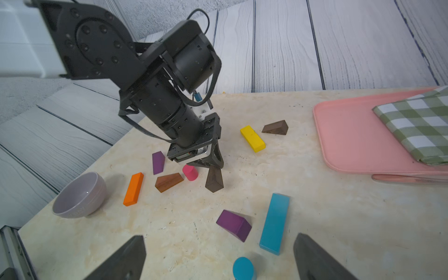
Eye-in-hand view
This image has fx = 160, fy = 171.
### From the camera's view, which way, right or left, would the gripper need to slide to meet the pink cylinder at 190,172?
left

### From the camera's view, to sweep the pink cylinder at 190,172 away from the gripper, do you sweep to the right?
no

